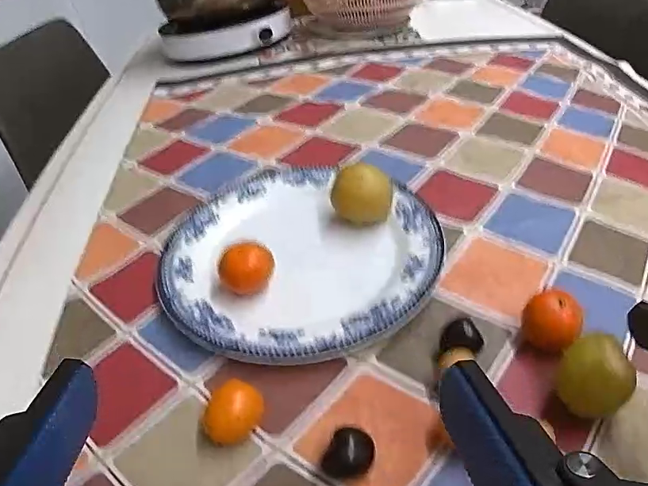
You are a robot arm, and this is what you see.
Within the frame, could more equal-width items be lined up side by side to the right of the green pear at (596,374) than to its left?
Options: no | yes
no
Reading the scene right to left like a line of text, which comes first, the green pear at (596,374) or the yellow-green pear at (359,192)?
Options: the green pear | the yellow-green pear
the green pear
